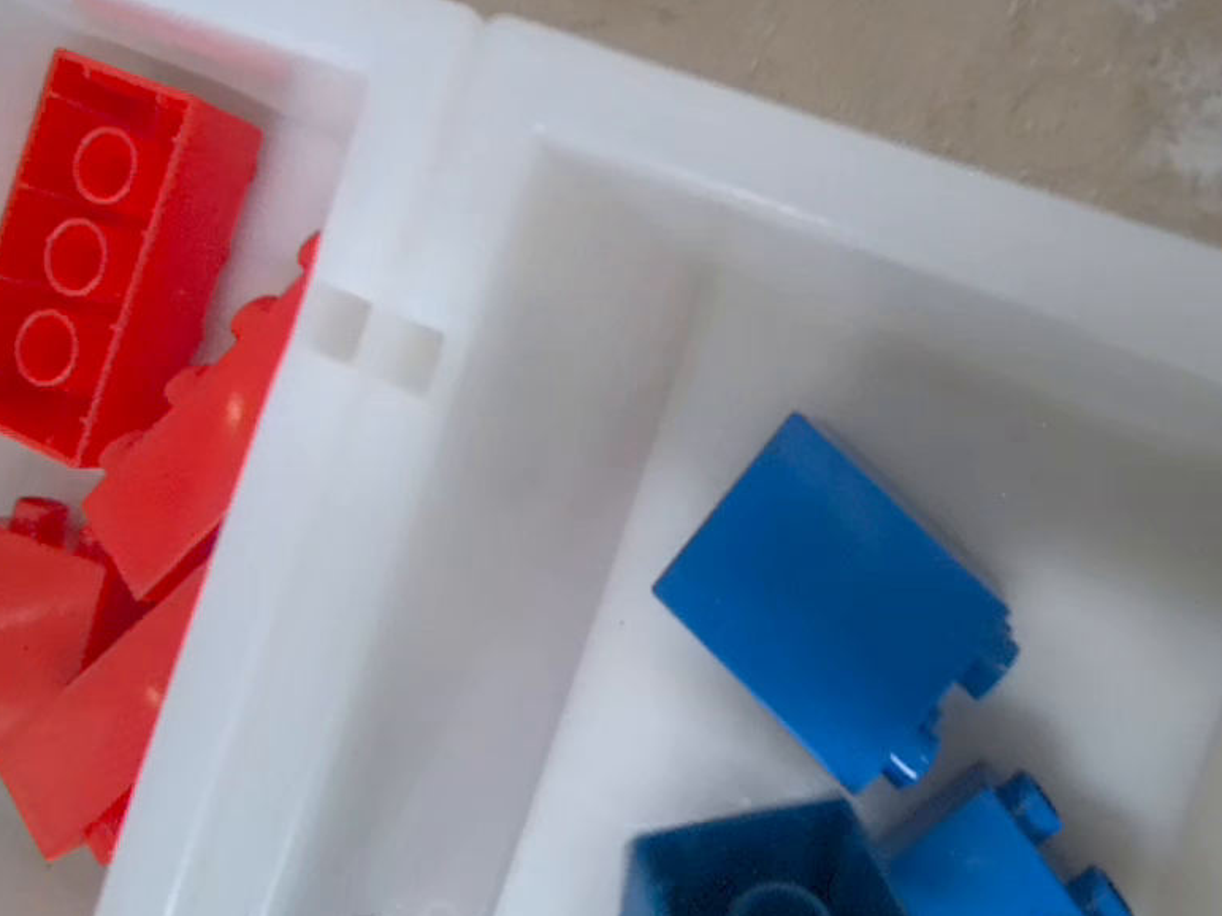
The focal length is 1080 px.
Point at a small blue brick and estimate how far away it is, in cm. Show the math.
Position in the image: (815, 585)
Edge pixels: (720, 502), (939, 708)
Apparent size = √((939 - 720)² + (708 - 502)²) = 301 px
True size ≈ 3.9 cm
Depth = focal length × true size / apparent size = 1080 × 3.9 / 301 = 14.0 cm
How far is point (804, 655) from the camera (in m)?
0.15
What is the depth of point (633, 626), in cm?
18.4
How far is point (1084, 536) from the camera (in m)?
0.17
